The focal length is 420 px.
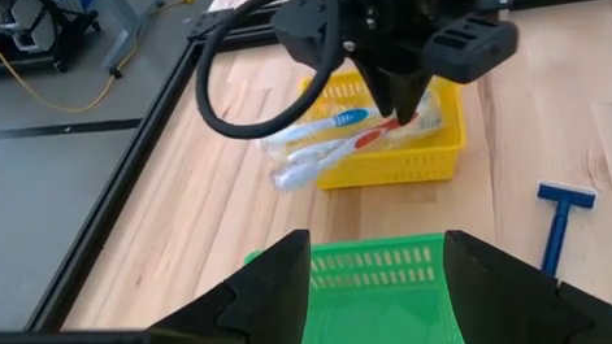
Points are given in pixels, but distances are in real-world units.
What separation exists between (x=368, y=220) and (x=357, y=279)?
0.07 m

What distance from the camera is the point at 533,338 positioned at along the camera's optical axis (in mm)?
62

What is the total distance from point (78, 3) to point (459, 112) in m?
3.13

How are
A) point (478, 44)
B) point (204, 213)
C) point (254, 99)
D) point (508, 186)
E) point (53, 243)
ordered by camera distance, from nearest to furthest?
point (478, 44) → point (508, 186) → point (204, 213) → point (254, 99) → point (53, 243)

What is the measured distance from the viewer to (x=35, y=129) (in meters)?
2.38

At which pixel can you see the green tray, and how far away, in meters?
(370,332), 0.307 meters

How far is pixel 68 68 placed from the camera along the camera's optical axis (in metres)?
2.71

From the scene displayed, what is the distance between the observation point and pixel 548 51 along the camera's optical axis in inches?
16.63

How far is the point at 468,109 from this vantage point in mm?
409

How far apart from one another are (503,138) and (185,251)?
12.61 inches

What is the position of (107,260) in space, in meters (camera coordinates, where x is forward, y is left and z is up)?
(0.443, 0.201, -0.090)

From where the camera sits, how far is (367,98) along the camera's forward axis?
42.3 centimetres

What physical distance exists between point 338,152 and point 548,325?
293 millimetres

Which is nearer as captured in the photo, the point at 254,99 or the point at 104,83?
the point at 254,99

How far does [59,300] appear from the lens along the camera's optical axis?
16.25 inches

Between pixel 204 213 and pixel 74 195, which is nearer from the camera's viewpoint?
pixel 204 213

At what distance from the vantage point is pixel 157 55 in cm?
248.1

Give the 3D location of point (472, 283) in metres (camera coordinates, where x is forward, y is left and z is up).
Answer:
(0.085, -0.035, -0.023)
